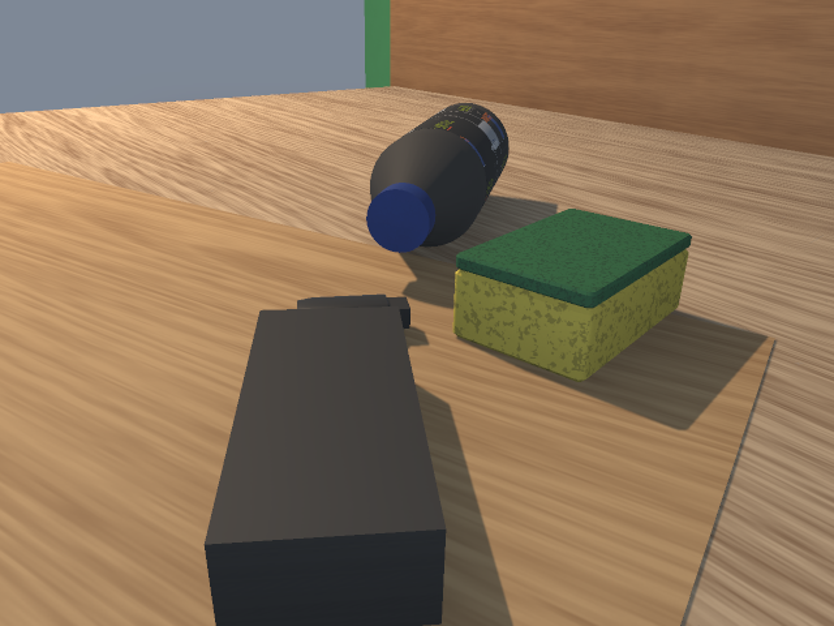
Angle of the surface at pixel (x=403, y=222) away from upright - 0 deg
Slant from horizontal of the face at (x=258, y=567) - 90 deg
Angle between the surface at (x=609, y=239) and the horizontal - 0 deg
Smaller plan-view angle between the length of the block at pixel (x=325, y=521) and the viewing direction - 7 deg
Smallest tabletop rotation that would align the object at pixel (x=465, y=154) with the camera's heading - 13 deg
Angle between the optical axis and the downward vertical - 66 deg
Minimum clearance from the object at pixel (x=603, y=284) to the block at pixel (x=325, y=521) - 3.6 centimetres
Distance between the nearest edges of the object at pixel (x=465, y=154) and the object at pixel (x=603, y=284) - 4.0 centimetres
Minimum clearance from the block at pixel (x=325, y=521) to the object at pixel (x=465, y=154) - 8.4 centimetres
